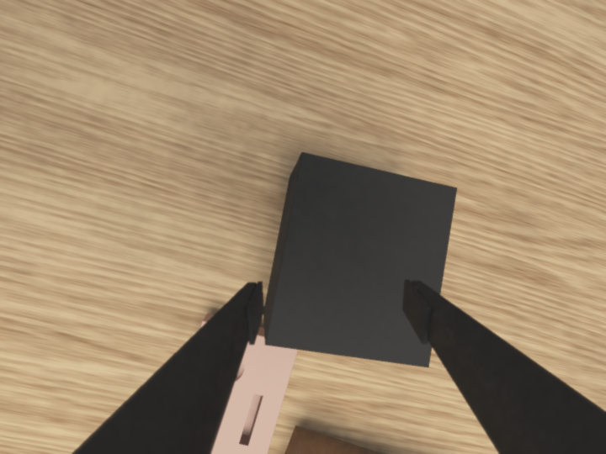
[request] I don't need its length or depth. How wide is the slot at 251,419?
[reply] 8 millimeters.
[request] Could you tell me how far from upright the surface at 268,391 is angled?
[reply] 90°.
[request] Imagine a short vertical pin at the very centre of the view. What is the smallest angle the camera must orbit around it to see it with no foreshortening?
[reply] 82°.
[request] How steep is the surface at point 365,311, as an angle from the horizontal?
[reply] 0°.
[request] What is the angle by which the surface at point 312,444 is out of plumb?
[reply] 0°.
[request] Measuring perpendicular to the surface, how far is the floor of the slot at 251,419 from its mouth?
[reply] 13 millimeters.
